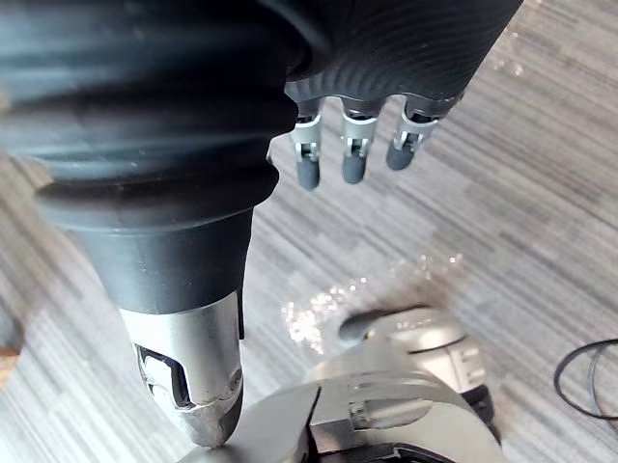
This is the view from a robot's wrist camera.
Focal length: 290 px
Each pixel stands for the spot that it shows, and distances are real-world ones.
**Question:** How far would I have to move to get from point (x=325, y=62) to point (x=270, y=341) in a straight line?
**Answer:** 596 millimetres

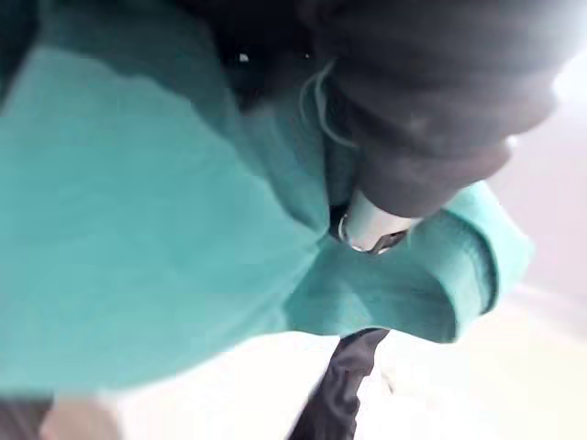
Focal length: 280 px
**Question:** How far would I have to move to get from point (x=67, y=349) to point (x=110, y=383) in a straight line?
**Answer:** 16 millimetres

